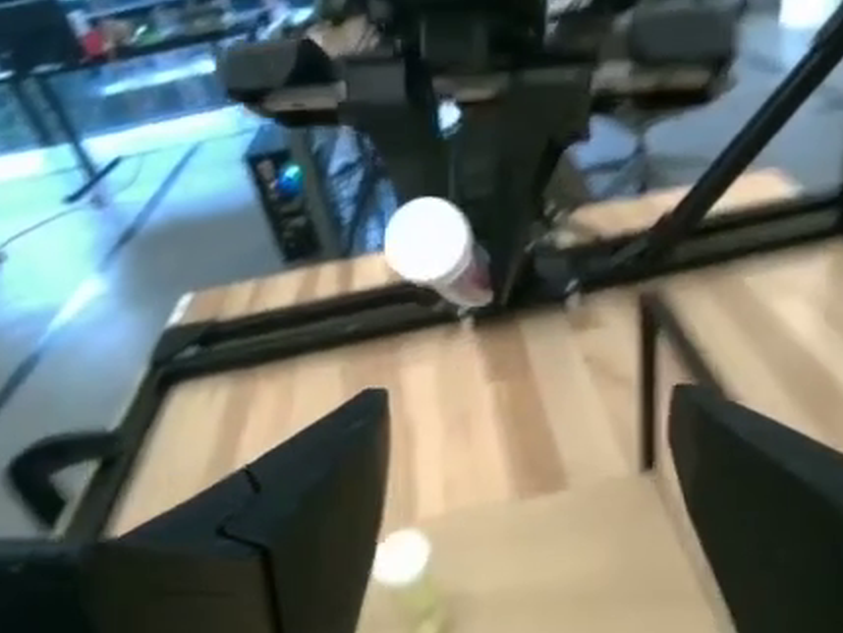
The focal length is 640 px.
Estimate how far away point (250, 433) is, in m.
0.559
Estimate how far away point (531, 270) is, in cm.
64.7
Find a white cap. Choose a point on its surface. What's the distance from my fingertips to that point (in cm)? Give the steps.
Where the fingertips would meet: pixel (529, 416), depth ≈ 11.0 cm
White cap: pixel (427, 230), depth ≈ 17.9 cm
Forward = object depth - fingertip depth = 17.9 - 11.0 = 6.9 cm
Right of the fingertips ≈ -2.2 cm
Down from the fingertips ≈ -4.0 cm
Distance = √(forward² + right² + down²) = √(6.9² + (-2.2)² + (-4.0)²) = 8.3 cm
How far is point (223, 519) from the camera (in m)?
0.062
